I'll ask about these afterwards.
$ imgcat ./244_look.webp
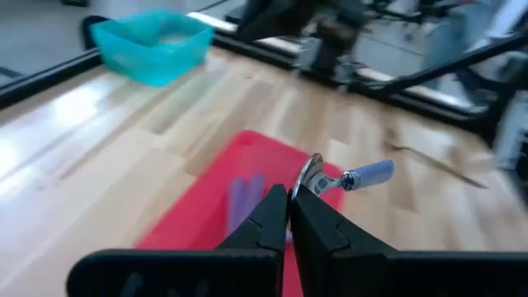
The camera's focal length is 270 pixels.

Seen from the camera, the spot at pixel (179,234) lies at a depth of 24 cm.
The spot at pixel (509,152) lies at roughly 50 cm from the camera.
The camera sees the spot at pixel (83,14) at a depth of 278 cm.
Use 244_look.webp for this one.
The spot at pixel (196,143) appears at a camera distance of 36 cm.
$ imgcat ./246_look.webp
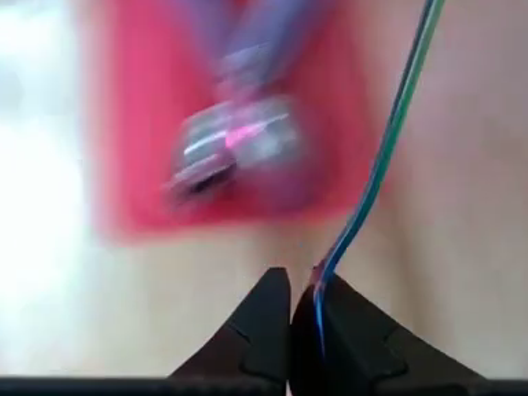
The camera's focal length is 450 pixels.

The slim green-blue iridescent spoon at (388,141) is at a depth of 22 cm.
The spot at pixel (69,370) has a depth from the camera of 29 cm.
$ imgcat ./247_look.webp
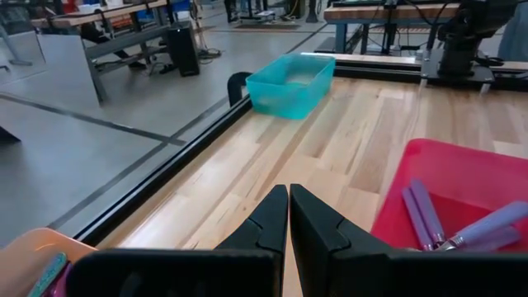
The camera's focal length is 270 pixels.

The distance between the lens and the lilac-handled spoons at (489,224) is 25 cm.
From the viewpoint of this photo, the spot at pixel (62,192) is 182 cm away.
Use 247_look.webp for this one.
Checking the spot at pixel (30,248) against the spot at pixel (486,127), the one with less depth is the spot at pixel (30,248).
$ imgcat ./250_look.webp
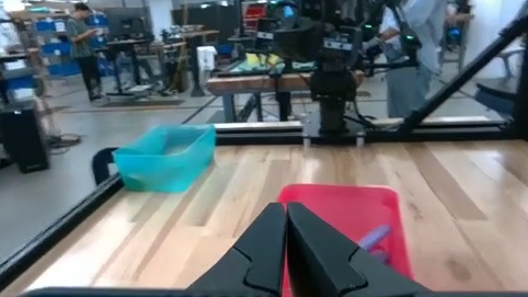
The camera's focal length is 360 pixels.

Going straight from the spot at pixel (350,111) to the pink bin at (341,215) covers 43 cm.
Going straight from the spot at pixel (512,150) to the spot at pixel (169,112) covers 461 cm.
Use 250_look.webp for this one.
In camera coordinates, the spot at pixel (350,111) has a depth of 80 cm.
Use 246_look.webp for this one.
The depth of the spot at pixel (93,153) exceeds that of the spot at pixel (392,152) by 7 cm.
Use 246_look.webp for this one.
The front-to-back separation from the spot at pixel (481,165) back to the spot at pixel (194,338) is 5 cm.
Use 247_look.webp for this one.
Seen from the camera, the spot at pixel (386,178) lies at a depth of 35 cm.
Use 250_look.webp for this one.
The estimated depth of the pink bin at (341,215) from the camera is 41 cm.
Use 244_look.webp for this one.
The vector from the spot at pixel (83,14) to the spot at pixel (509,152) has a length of 360 cm.
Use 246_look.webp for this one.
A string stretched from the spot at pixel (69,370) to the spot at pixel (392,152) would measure 25 cm.
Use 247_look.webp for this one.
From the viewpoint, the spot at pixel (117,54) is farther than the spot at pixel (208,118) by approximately 122 cm.
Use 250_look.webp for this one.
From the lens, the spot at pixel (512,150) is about 65 cm away.
